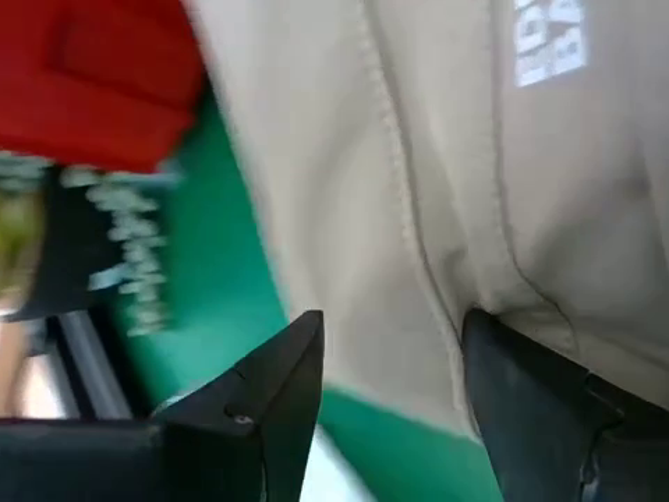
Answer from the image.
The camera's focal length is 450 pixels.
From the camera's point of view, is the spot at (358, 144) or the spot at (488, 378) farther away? The spot at (358, 144).
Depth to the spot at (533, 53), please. Approximately 10.4 centimetres.
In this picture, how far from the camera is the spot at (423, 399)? Approximately 13.2 centimetres.
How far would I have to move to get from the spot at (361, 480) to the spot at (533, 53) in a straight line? Approximately 13.4 centimetres.
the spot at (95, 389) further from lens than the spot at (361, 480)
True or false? True.
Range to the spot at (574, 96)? Approximately 9.9 centimetres.
